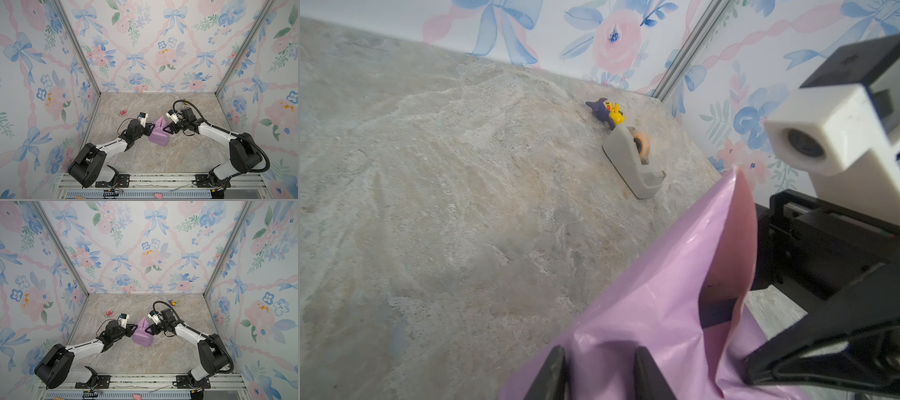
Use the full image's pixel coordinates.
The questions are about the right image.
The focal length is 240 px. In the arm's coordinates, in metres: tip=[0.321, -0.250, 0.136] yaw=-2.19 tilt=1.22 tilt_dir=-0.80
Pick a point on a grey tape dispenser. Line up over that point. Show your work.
Grey tape dispenser: pixel (632, 160)
Where the gripper would land: (600, 360)
Error right in the picture ≈ 0.105 m
Error up in the picture ≈ 0.299 m
Picture right, in the arm's axes = (cos(yaw), sin(yaw)) = (cos(-2.19), sin(-2.19)) = (-0.580, -0.814)
Picture up, in the arm's axes = (-sin(yaw), cos(yaw)) = (0.814, -0.580)
Move = error right × picture right + error up × picture up = 0.105 × (-0.580, -0.814) + 0.299 × (0.814, -0.580) = (0.182, -0.259) m
New position = tip + move = (0.321, -0.250) + (0.182, -0.259) = (0.503, -0.509) m
Distance to move = √(0.182² + (-0.259)²) = 0.317 m
Lined up before the move (within 0.02 m)? 0.317 ≥ 0.02, so no
